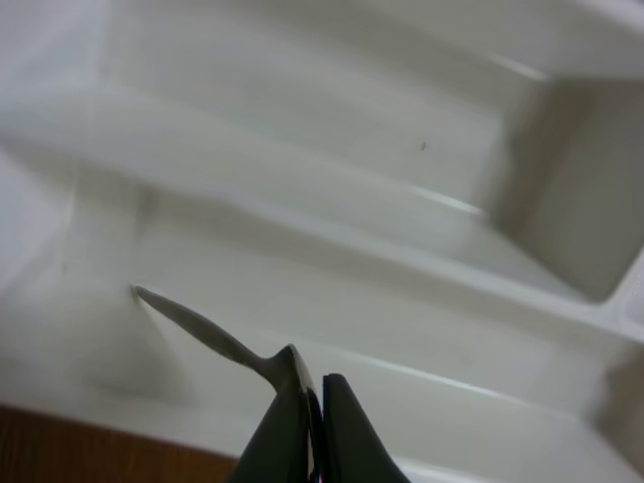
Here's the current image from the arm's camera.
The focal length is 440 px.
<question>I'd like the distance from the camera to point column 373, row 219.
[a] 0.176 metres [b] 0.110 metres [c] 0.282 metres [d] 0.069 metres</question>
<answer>a</answer>
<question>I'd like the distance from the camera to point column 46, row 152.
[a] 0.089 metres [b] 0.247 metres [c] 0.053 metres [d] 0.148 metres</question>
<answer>d</answer>
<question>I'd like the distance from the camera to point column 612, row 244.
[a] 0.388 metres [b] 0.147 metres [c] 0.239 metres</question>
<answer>b</answer>
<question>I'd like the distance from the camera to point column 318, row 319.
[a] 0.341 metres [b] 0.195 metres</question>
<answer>b</answer>
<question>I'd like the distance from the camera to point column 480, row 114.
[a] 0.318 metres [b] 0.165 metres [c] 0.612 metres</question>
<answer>b</answer>
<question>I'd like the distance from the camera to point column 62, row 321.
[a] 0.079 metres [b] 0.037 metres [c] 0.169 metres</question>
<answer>c</answer>
